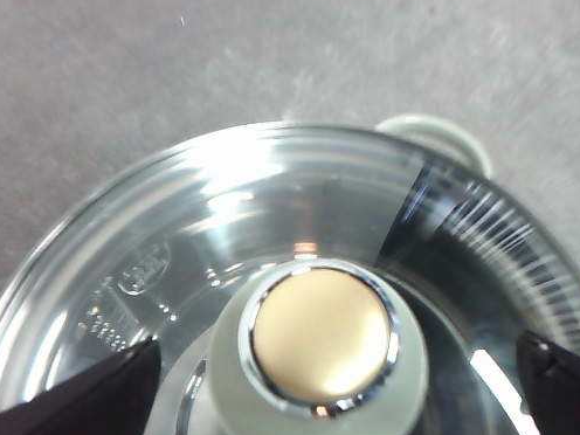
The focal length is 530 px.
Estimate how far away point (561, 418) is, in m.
0.112
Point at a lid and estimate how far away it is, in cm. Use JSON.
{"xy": [262, 242], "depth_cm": 27.6}
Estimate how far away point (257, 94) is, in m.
0.438
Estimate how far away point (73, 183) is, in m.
0.389
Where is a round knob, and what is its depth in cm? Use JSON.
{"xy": [322, 330], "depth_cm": 15.3}
